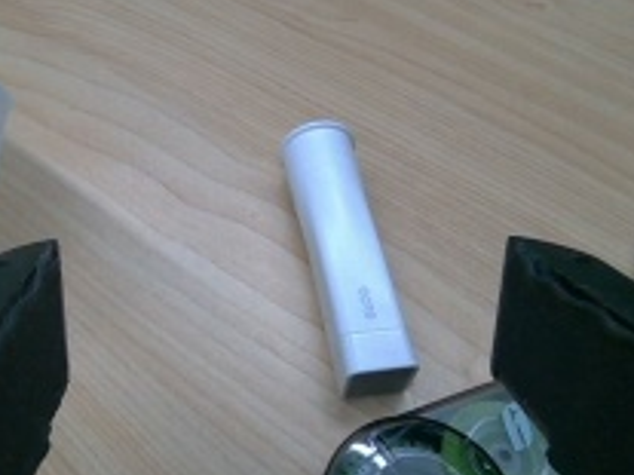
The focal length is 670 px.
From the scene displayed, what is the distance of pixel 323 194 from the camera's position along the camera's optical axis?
0.213 metres

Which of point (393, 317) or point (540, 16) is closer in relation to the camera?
point (393, 317)

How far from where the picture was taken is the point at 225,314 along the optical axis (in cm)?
20.9

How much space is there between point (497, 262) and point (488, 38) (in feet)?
0.396

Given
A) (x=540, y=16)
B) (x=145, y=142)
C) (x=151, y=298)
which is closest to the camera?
(x=151, y=298)

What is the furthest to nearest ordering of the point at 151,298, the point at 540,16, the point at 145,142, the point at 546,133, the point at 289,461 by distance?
the point at 540,16
the point at 546,133
the point at 145,142
the point at 151,298
the point at 289,461

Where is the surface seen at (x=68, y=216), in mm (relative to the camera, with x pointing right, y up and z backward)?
(-87, 8, -225)

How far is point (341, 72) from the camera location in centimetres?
28.2

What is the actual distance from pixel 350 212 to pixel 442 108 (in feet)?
0.288

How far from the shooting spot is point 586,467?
0.085 meters

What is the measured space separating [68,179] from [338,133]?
9.9 cm

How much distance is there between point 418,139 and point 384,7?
0.085 m

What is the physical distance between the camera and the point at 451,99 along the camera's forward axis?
0.278 m

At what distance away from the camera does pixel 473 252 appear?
0.233 m

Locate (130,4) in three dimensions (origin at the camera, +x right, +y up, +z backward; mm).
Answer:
(-87, 108, -299)

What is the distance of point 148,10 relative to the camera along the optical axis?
0.298m

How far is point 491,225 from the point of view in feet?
0.790

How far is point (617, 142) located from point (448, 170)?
6.8 centimetres

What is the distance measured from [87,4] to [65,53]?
36mm

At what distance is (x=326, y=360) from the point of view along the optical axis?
0.203 m

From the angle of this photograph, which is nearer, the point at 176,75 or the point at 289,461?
the point at 289,461

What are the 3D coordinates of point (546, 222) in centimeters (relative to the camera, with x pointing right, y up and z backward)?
(7.8, 0.5, -24.4)

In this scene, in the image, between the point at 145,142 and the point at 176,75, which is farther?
the point at 176,75
